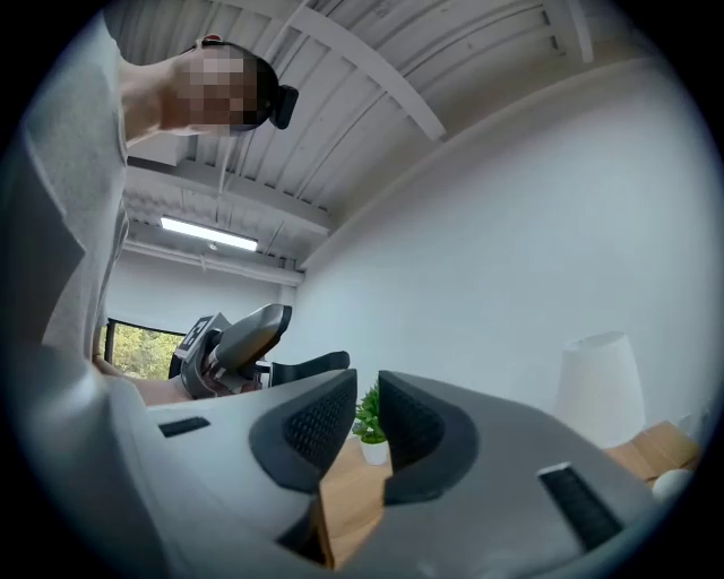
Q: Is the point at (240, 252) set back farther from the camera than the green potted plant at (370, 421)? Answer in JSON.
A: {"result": true}
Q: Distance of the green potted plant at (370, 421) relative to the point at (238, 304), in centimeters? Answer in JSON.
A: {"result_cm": 340.0}
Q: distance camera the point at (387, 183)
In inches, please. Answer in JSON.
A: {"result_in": 60.4}
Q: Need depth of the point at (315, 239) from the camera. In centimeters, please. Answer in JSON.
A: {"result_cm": 272.6}
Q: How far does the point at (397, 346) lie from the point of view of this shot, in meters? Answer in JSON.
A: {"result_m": 1.335}
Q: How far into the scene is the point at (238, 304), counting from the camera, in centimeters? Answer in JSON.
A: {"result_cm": 285.5}
